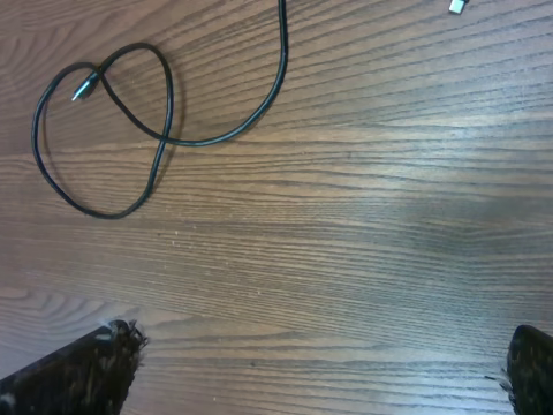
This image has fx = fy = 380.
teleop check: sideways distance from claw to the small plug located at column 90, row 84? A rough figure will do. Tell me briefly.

Probably 0.23 meters left.

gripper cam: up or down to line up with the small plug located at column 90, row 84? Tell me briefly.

In the picture, up.

